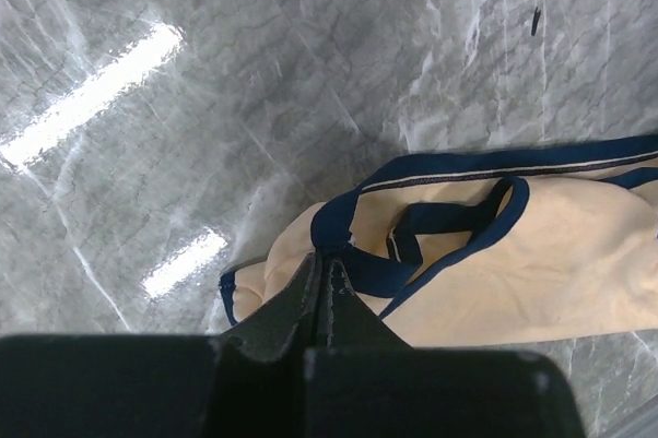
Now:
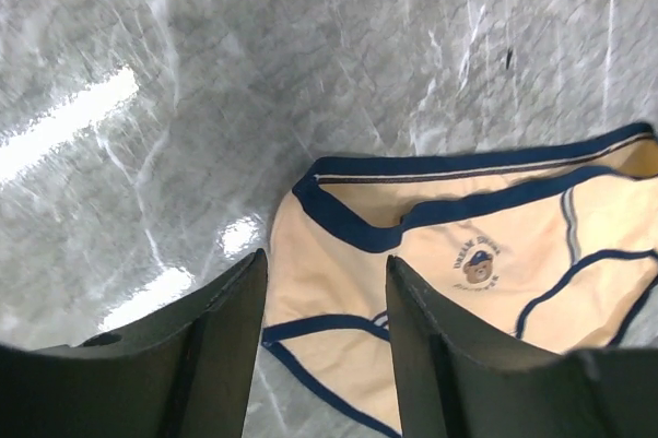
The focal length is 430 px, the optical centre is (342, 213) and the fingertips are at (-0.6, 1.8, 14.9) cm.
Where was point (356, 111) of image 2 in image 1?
[326, 99]
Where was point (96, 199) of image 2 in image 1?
[9, 215]
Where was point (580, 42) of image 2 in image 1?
out of view
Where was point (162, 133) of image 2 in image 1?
[78, 136]
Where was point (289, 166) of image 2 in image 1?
[242, 170]
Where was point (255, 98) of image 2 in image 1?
[192, 88]
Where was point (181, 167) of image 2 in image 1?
[108, 175]
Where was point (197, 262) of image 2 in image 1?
[140, 283]
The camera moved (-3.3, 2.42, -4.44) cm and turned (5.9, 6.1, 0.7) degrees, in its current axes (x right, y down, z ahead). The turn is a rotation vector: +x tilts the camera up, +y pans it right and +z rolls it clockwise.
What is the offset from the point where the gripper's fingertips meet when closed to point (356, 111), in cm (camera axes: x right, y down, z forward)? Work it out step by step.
Match in image 1: (326, 99)
Lens distortion: small
With the camera's turn undone = (326, 99) rotated by (-5.9, -6.1, -0.7) degrees = (279, 145)
Disparity in x = 279 - 356 = -77 px
Pixels from centre = 279 - 342 = -63 px
Depth = (focal length * move right - pixels from centre * move ahead) / disparity = (430 * (-3.3) - (-63) * (-4.44)) / (-77) = (-1419 - 279.72) / (-77) = -1698.72 / (-77) = 22.1 cm
Right of the camera = (x - centre x) * depth / focal length = (356 - 342) * 22.1 / 430 = 0.7 cm
Down from the camera = (y - centre y) * depth / focal length = (111 - 213) * 22.1 / 430 = -5.2 cm
Offset = (right, down, depth) - fingertips = (0.7, -5.2, 22.1) - (-0.6, 1.8, 14.9) = (1.3, -7.0, 7.2) cm
Between the fingers? no
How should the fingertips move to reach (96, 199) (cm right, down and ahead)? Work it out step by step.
Match in image 1: (9, 215)
Lens distortion: small
With the camera's turn undone = (9, 215) rotated by (-5.9, -6.1, -0.7) degrees = (-73, 267)
Disparity in x = -73 - 96 = -169 px
Pixels from centre = -73 - 342 = -415 px
Depth = (focal length * move right - pixels from centre * move ahead) / disparity = (430 * (-3.3) - (-415) * (-4.44)) / (-169) = (-1419 - 1842.6) / (-169) = -3261.6 / (-169) = 19.3 cm
Right of the camera: about -11.2 cm
Down from the camera: about -0.6 cm
Offset = (right, down, depth) - fingertips = (-11.2, -0.6, 19.3) - (-0.6, 1.8, 14.9) = (-10.6, -2.4, 4.4) cm
Between the fingers? no
